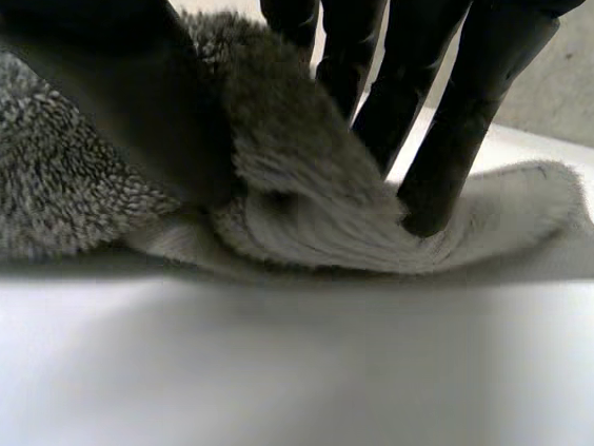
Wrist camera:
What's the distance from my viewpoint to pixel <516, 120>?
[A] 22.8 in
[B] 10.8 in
A
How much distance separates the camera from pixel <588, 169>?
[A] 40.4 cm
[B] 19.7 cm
A
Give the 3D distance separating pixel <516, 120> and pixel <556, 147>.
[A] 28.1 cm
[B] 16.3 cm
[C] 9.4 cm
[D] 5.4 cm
C
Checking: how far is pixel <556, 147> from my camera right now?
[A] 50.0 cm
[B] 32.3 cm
A
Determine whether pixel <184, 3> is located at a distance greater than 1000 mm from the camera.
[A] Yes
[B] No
B
